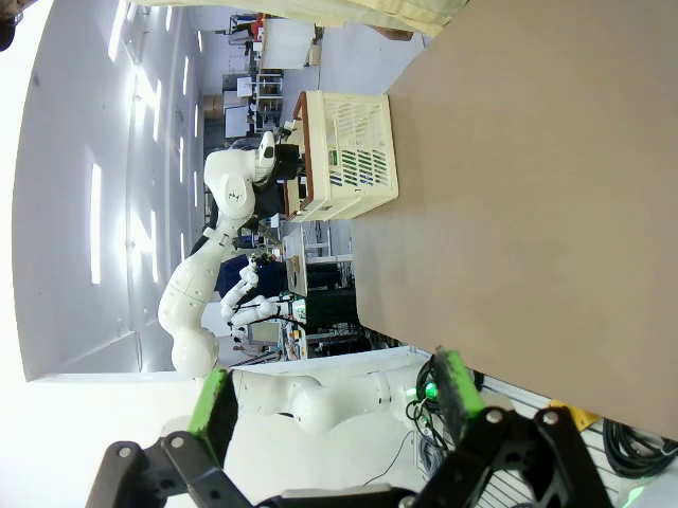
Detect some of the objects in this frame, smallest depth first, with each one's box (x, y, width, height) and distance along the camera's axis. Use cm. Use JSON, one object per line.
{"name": "yellow plastic object", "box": [549, 399, 52, 33], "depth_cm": 44.2}
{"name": "cream plastic crate", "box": [285, 91, 113, 130], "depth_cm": 80.0}
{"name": "cardboard box", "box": [308, 44, 13, 22], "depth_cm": 453.1}
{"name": "cardboard box", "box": [203, 94, 21, 26], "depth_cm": 525.3}

